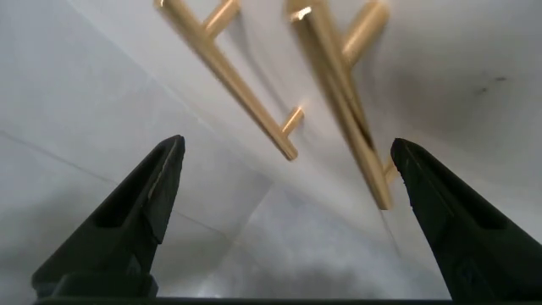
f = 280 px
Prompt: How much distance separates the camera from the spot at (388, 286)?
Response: That's 24.4 inches.

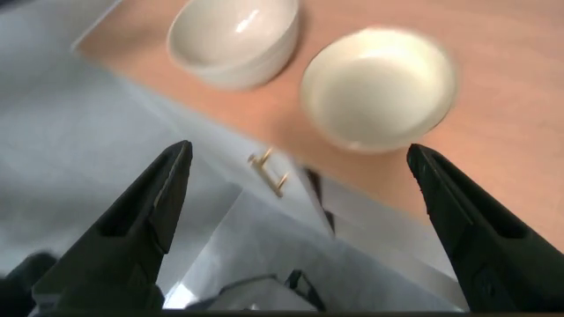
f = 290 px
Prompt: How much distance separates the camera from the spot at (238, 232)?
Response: That's 43.6 inches.

